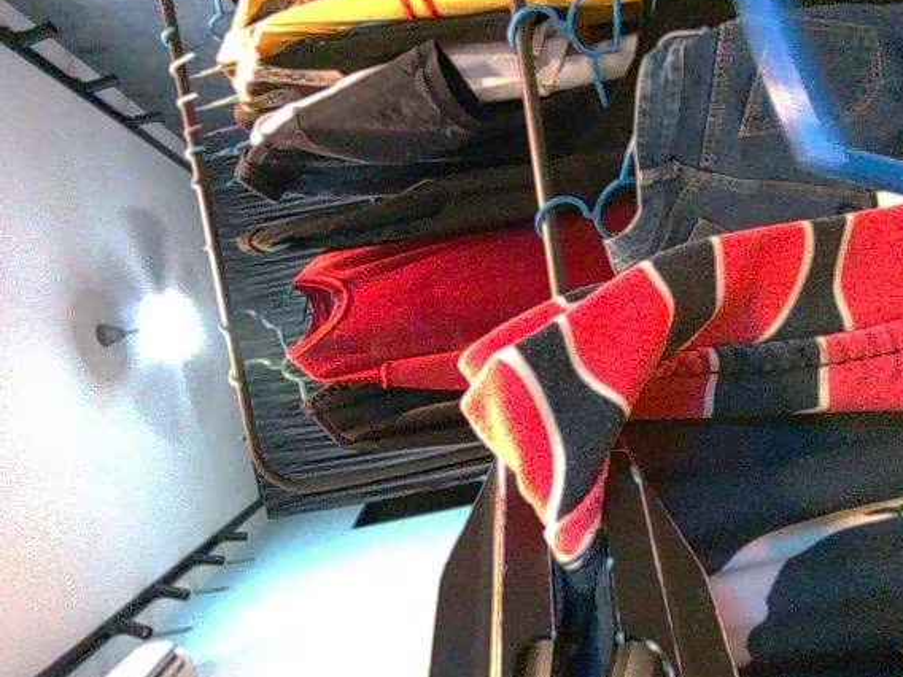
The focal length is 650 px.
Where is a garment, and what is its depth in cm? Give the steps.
Location: (398, 309)
Edge pixels: (407, 243), (429, 388)
Span in pixels = √((429 - 407)² + (388 - 243)²) = 147 px
Real span ≈ 18.6 cm
Depth = focal length × real span / span in pixels = 650 × 18.6 / 147 = 82.2 cm
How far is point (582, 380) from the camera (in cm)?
7.9
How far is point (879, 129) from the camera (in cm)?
57.5
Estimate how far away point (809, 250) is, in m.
0.10
